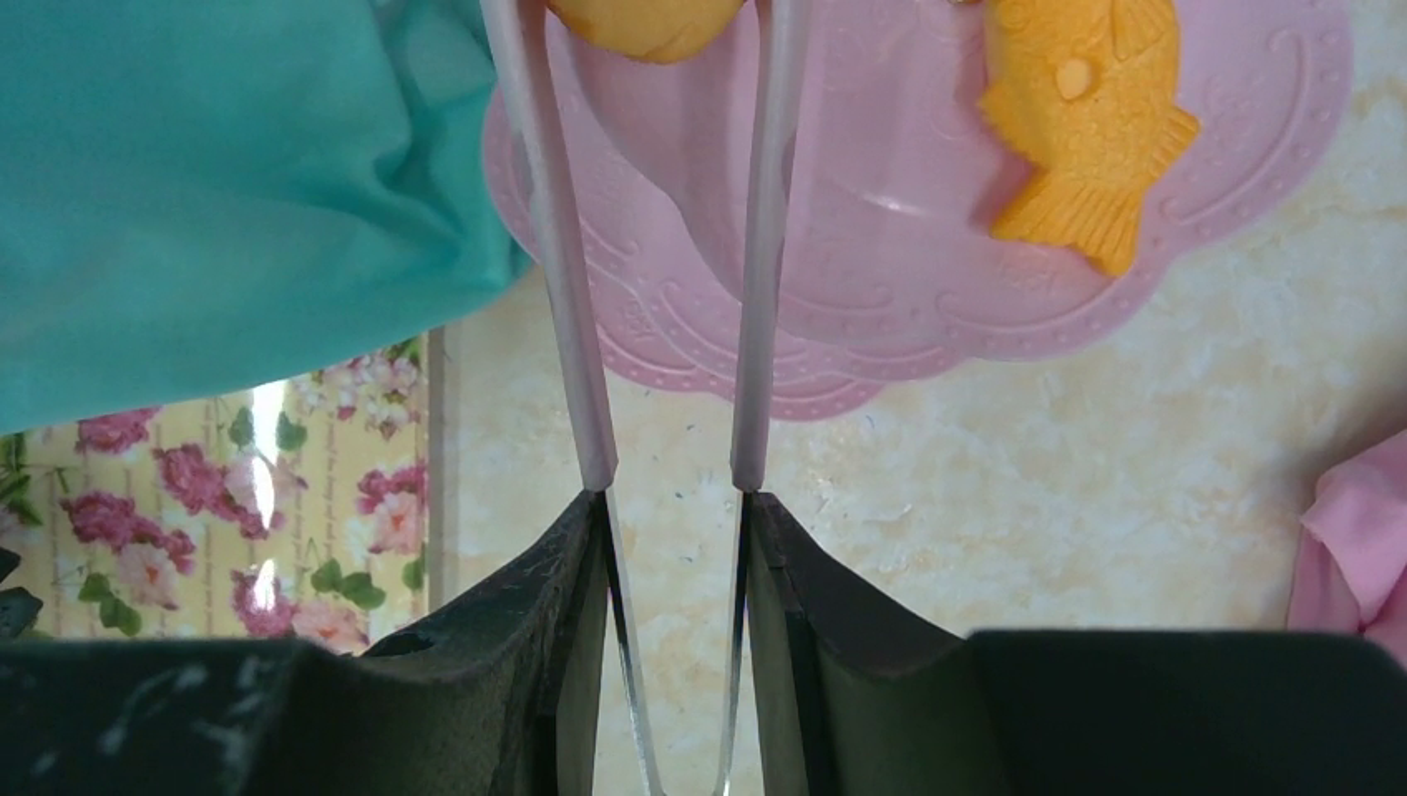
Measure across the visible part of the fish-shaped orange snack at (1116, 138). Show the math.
True size ≈ 3.6 cm
Edges: (1002, 138), (1195, 138)
Size in the image = 1195 - 1002 = 193 px
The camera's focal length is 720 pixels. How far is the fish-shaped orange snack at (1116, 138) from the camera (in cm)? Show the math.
Depth = focal length * true size / size in the image = 720 * 3.6 / 193 = 13.4 cm
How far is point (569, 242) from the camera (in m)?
0.14
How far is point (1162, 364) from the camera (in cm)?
36.5
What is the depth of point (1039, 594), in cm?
38.1
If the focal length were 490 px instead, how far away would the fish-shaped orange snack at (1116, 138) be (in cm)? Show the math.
Depth = focal length * true size / size in the image = 490 * 3.6 / 193 = 9.1 cm
